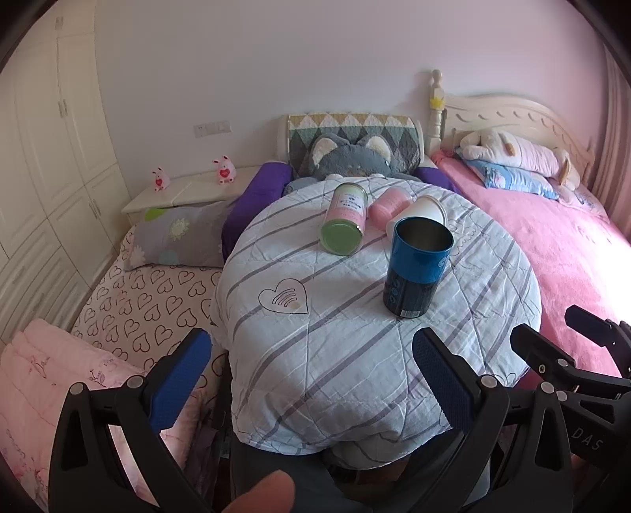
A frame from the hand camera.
How far do you reckon the white nightstand near 185,190 is from the pink cup near 389,203?
=> 130cm
Give me the depth of the grey plush near 351,158.
=> 99cm
Report the depth value at the heart-print bed near 149,300.
=> 89cm
Tell me the distance from the viewpoint to the white nightstand near 185,190.
=> 129cm
Of the two, the pink cup near 389,203 and the striped quilt near 316,316, which is closest to the camera?
=> the striped quilt
Depth reading at pixel 495,187?
=> 88cm
